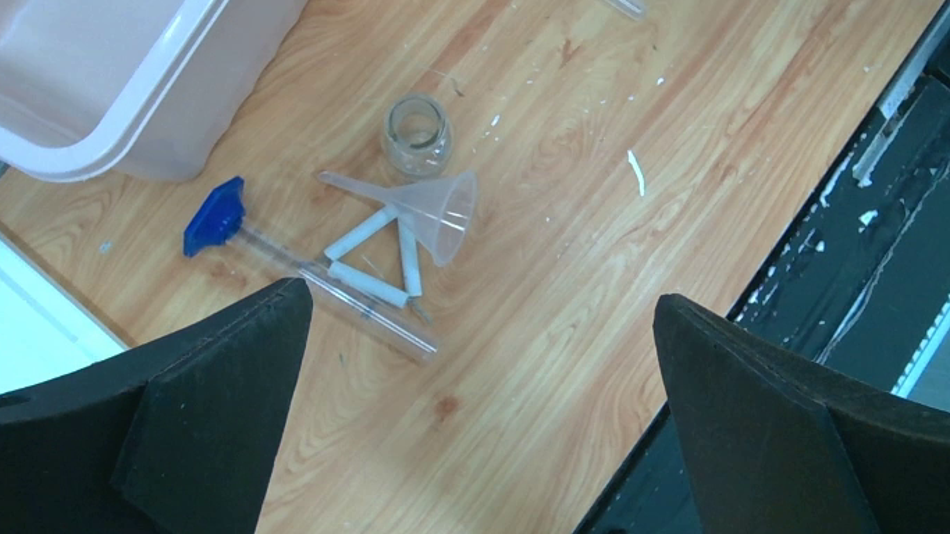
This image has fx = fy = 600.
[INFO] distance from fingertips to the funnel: 0.22 metres
